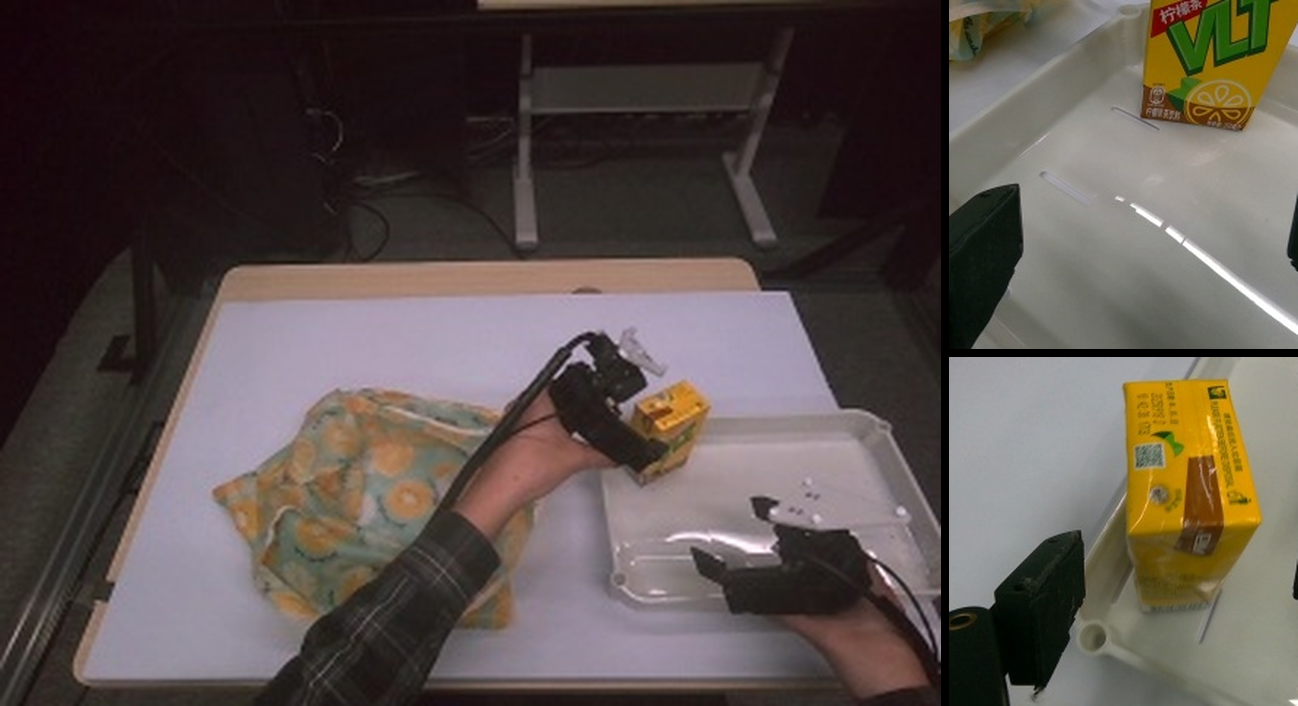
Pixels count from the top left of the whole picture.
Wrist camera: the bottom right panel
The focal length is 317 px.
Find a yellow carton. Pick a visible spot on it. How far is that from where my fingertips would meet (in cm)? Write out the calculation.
Where the fingertips would meet: pixel (1189, 552), depth ≈ 11.4 cm
Yellow carton: pixel (1185, 494), depth ≈ 10.2 cm
Ahead = object depth - fingertip depth = 10.2 - 11.4 = -1.2 cm
Right of the fingertips ≈ -0.2 cm
Down from the fingertips ≈ -1.9 cm
Distance = √(ahead² + right² + down²) = √((-1.2)² + (-0.2)² + (-1.9)²) = 2.3 cm
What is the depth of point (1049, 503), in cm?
22.5
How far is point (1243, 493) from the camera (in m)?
0.103
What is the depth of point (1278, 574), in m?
0.202
